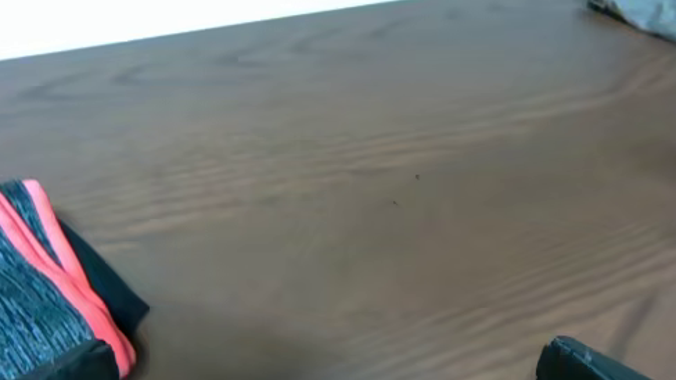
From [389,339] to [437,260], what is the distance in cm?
7.1

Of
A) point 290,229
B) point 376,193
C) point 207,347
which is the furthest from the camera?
point 376,193

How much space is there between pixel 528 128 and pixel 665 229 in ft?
0.482

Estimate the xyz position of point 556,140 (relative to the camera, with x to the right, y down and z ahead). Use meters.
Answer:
(0.203, -0.046, 0.424)

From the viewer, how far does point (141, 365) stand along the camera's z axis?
9.43 inches

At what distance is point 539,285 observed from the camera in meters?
0.295

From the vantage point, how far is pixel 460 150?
0.405 meters

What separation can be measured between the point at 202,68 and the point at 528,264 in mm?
388

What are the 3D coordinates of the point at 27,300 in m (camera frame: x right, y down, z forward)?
(-0.135, 0.048, 0.190)

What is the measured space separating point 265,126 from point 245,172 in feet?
0.222

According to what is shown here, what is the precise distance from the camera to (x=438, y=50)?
22.17 inches

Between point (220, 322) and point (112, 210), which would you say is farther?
point (112, 210)

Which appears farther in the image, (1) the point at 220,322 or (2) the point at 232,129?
(2) the point at 232,129

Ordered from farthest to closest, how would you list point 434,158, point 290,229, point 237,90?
point 237,90 → point 434,158 → point 290,229

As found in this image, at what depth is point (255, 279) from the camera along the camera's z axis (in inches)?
11.30

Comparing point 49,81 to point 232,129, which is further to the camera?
point 49,81

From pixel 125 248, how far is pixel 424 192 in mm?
224

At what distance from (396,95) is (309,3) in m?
0.249

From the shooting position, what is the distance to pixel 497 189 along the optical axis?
0.367 metres

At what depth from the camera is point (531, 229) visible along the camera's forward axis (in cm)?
33.4

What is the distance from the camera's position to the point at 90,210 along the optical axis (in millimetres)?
327

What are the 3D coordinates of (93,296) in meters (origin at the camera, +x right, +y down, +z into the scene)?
(-0.118, 0.051, 0.212)

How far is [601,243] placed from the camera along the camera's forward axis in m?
0.326
